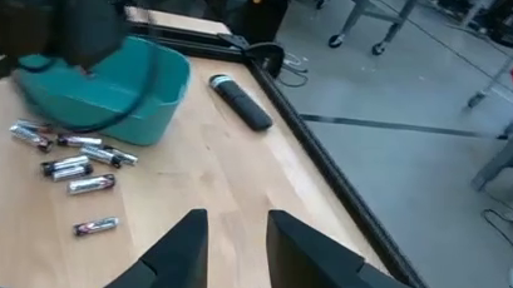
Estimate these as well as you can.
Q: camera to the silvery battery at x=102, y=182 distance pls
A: 17.3 inches
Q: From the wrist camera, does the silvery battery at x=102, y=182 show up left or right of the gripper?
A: Left
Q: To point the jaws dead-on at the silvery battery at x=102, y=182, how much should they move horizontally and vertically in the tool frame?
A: Left 4.6 inches, down 5.1 inches
